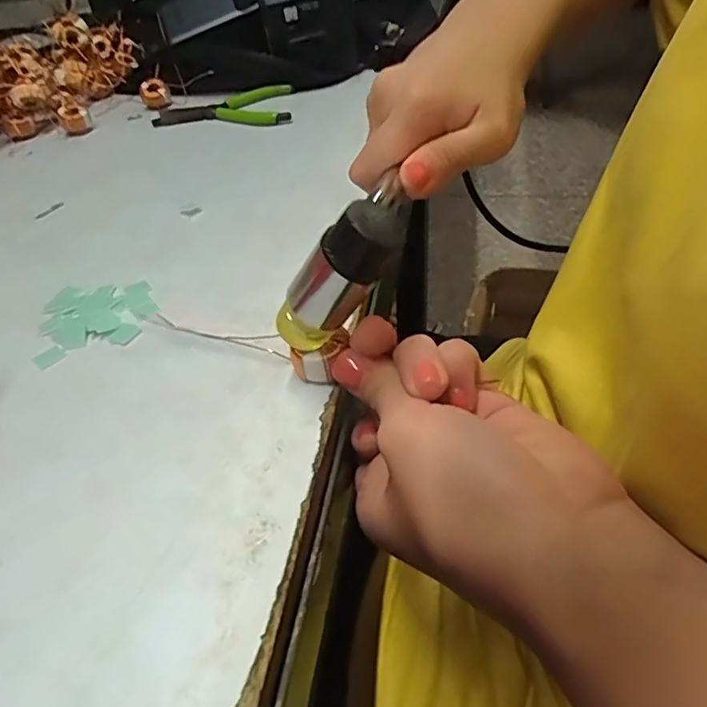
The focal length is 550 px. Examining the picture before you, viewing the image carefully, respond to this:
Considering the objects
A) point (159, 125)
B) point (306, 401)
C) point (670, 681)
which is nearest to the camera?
point (670, 681)

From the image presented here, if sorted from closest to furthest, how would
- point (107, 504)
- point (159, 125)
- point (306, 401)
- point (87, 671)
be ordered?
point (87, 671) → point (107, 504) → point (306, 401) → point (159, 125)

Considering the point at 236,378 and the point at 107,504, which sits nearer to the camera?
the point at 107,504

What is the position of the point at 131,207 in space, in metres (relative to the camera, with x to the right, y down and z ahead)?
(-0.147, -0.097, 0.362)

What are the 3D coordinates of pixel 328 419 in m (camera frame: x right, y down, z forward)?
(-0.009, 0.025, 0.207)

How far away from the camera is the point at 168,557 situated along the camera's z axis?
17.0cm

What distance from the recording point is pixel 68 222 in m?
0.352

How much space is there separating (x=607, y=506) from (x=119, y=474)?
0.528ft

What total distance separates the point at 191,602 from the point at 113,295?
0.567 feet

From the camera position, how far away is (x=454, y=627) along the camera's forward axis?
252mm

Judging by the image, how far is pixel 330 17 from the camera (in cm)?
46.1

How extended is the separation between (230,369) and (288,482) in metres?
0.064

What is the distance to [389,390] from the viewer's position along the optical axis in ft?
0.630

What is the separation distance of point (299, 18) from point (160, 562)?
0.452m

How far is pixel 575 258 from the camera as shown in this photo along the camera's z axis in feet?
0.883

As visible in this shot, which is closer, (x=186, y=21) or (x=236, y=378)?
(x=236, y=378)

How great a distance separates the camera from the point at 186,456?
0.649ft

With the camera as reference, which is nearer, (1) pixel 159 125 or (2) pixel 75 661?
(2) pixel 75 661

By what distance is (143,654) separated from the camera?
0.149 meters

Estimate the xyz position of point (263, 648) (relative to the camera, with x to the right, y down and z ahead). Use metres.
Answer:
(-0.024, 0.079, 0.148)

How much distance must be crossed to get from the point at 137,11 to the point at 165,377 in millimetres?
497

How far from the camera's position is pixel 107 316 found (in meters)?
0.264

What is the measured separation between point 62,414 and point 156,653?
112 millimetres
